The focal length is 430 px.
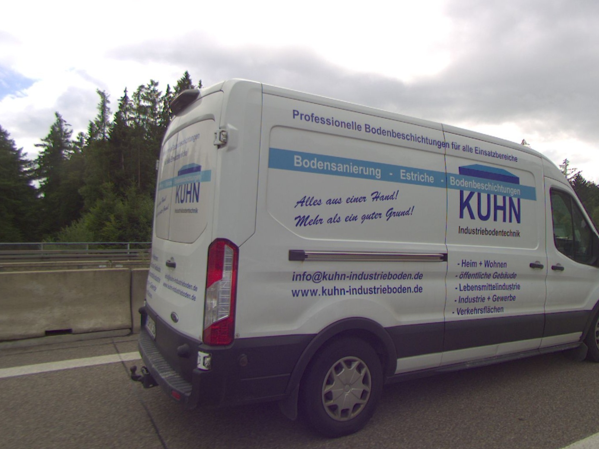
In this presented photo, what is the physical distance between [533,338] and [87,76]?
6.18 m

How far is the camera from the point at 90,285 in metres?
2.21

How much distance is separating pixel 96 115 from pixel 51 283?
86 centimetres

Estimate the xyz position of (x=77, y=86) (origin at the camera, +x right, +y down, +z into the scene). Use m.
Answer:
(-1.16, -0.70, 2.24)

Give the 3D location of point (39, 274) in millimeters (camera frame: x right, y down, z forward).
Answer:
(-1266, 235, 2074)

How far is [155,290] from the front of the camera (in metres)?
2.39

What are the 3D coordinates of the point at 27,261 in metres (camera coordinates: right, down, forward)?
(-1.33, 0.17, 2.08)

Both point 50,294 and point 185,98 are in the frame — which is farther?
point 185,98

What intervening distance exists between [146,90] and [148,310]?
1184mm

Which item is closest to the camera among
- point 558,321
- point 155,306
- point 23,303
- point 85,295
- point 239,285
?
point 23,303

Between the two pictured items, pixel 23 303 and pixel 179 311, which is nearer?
pixel 23 303

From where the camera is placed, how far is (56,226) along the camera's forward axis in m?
2.16

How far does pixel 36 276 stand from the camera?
2089 millimetres

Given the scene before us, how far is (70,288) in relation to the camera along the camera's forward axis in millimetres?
2163

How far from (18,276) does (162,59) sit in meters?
1.33

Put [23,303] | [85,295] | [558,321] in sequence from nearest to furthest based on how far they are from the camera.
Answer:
[23,303] < [85,295] < [558,321]

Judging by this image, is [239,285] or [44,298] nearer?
[44,298]

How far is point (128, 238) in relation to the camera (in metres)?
2.33

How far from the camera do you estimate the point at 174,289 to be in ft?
8.00

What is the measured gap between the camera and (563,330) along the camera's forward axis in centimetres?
630

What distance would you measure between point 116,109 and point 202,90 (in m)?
0.52

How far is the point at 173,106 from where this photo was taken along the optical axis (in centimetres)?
247

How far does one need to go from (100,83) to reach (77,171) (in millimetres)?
474
